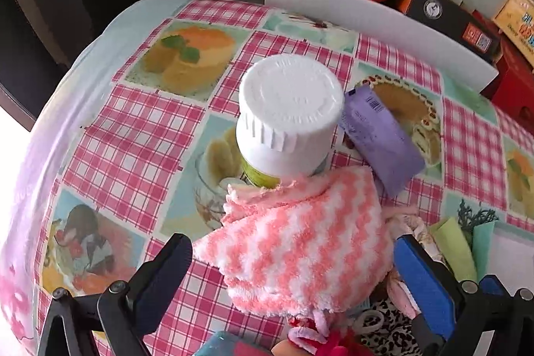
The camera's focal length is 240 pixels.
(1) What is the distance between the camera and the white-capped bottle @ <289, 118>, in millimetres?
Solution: Estimated at 102 millimetres.
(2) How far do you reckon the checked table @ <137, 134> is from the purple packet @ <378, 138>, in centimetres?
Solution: That's roughly 22.7 centimetres.
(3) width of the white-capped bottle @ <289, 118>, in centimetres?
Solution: Best guess: 4.5 centimetres.
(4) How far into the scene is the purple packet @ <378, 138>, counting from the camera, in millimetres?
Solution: That's 205 millimetres.
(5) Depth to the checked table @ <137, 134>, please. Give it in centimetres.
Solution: I'd say 19.3 centimetres.
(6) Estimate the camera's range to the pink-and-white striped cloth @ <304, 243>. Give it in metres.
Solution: Maybe 0.136 metres.
